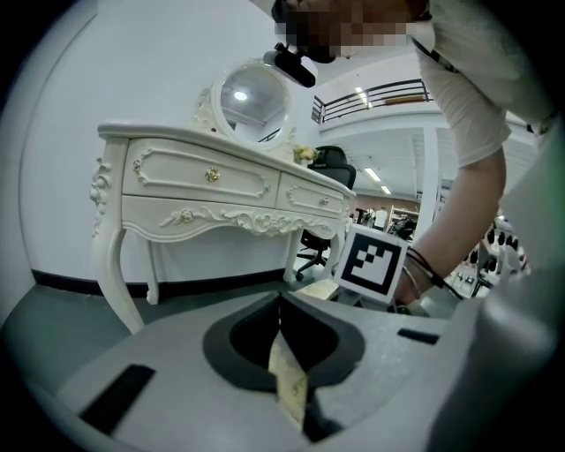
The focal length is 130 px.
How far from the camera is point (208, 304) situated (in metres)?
0.66

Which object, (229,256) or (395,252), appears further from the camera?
(229,256)

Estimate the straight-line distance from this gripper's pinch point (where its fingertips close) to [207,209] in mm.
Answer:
266

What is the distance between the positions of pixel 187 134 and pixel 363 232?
343 millimetres

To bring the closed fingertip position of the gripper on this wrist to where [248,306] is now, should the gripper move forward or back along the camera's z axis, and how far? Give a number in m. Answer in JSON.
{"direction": "back", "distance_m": 0.033}

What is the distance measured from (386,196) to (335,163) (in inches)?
237.62

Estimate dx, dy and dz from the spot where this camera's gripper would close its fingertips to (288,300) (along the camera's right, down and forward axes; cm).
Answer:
(-0.3, 0.2, -2.0)

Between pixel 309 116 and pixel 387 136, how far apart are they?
2.42 m

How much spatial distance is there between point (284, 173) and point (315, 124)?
3662 mm

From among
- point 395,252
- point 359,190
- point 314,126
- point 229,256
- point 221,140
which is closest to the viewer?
point 395,252

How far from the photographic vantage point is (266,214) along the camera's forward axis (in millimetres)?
393

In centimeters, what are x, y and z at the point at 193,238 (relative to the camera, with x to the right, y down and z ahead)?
(-48.2, 7.6, 64.9)

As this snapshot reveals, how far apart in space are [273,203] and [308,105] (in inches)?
40.10

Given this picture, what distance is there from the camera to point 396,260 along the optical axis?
4.16 inches

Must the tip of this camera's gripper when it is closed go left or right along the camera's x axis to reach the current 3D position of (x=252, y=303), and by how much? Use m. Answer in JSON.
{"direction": "left", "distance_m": 0.028}

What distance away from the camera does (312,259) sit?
1.38 meters

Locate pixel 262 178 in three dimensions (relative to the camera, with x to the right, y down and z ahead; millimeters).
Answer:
(-55, -131, 362)

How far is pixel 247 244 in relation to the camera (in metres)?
0.86

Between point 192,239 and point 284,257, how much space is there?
27.53 inches

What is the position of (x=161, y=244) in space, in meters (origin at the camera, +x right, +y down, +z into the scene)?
(-0.625, 0.099, 0.546)

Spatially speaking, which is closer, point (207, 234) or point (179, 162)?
point (179, 162)

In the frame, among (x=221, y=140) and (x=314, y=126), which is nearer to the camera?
(x=221, y=140)

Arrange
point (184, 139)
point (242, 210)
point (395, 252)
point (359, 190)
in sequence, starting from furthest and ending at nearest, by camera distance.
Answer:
point (359, 190) > point (242, 210) > point (184, 139) > point (395, 252)

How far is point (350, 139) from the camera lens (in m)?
2.62

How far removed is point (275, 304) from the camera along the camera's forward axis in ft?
0.31

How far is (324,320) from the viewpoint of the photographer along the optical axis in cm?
6.3

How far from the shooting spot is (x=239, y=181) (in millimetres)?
324
